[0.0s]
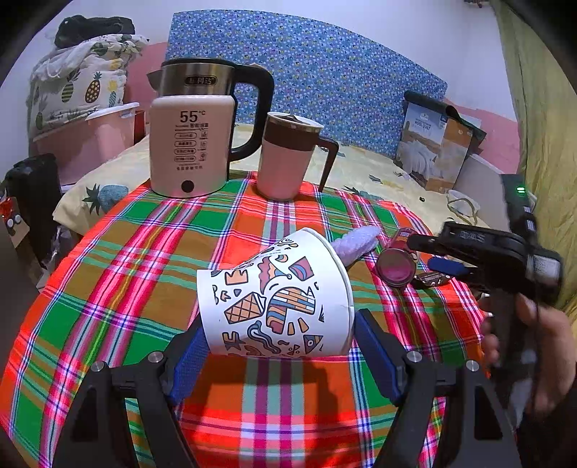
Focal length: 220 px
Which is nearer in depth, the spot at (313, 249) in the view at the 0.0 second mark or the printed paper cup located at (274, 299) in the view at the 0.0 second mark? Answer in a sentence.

The printed paper cup located at (274, 299) in the view at the 0.0 second mark is nearer the lens.

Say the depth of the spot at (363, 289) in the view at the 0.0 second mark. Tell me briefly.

That's 23.4cm.

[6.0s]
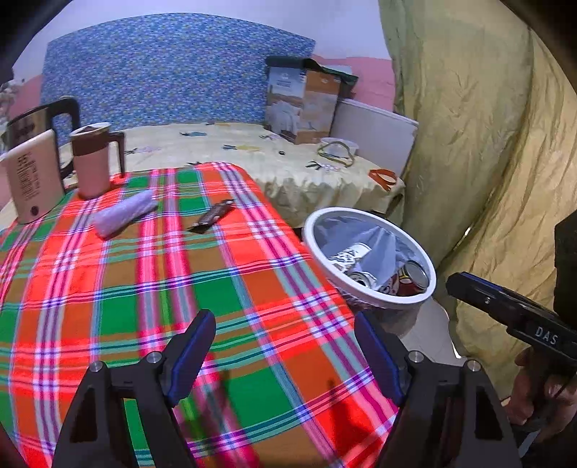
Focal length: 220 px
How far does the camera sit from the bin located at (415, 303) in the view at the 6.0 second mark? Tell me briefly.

Roughly 25.8cm from the viewpoint.

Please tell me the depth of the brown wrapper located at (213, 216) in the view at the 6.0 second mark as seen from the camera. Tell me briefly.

It's about 30.4cm away.

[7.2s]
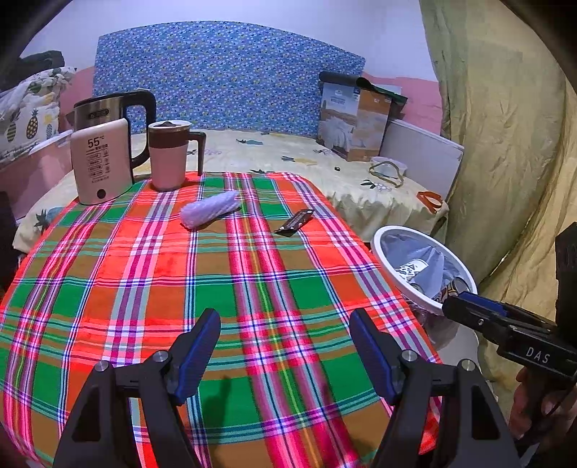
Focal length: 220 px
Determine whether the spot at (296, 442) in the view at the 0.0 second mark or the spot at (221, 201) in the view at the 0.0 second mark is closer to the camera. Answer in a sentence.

I'd say the spot at (296, 442) in the view at the 0.0 second mark.

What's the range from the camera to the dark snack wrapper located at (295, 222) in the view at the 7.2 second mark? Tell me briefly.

Estimated at 35.3cm.

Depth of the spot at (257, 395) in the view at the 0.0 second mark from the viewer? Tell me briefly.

It's roughly 13.2cm from the lens.

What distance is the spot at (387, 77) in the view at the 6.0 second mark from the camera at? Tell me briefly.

About 93.5cm from the camera.

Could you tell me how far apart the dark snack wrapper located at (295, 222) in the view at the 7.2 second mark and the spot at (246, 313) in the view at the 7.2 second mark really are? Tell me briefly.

They're about 18.5cm apart.

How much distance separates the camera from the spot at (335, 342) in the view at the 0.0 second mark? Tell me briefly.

10.8cm from the camera.

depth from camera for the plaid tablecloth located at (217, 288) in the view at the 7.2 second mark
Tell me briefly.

I'd estimate 23.1cm.

